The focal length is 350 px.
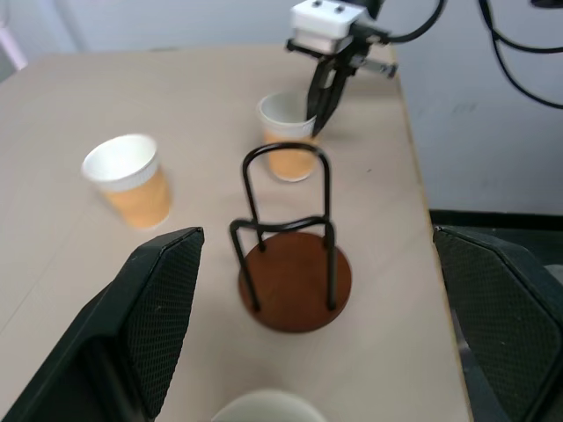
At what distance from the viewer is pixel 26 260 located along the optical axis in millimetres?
368

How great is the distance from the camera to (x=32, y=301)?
33.4 cm

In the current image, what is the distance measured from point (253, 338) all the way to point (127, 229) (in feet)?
0.647

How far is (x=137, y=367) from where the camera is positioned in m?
0.063

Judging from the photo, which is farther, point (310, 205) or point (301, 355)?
point (310, 205)

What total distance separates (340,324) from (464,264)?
22.0 centimetres

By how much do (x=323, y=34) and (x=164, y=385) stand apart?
0.271 meters

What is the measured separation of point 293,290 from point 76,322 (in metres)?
0.255

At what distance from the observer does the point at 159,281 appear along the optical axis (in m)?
0.070

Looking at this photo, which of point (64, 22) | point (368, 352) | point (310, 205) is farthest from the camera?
point (64, 22)

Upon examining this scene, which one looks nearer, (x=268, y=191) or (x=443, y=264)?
(x=443, y=264)

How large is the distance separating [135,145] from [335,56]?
216 mm

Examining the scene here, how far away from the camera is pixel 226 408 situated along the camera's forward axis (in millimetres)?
182

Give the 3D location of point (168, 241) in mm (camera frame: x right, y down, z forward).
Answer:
(-27, 7, 82)

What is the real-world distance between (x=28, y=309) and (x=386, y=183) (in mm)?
388

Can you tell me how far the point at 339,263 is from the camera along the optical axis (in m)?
0.321

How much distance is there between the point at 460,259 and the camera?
0.288 ft

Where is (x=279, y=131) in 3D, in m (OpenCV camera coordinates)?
(-0.002, -0.084, 0.359)

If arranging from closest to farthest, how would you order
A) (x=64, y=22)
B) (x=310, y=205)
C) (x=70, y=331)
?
(x=70, y=331), (x=310, y=205), (x=64, y=22)

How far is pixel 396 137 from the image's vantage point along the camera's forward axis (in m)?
0.442

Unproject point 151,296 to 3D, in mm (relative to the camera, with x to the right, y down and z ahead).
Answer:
(-25, 16, 67)

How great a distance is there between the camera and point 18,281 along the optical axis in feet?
1.150

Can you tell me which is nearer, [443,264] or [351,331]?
[443,264]
